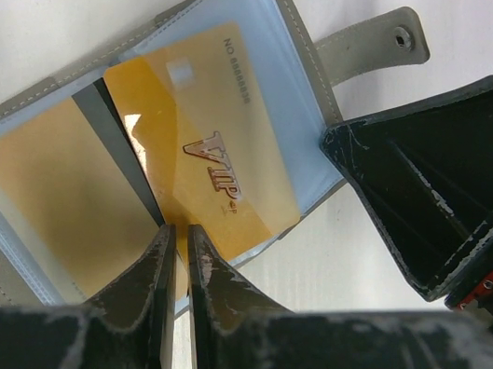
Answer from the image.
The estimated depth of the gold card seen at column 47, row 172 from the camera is 5 inches.
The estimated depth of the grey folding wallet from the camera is 6 inches.
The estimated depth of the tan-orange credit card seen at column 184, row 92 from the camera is 6 inches.
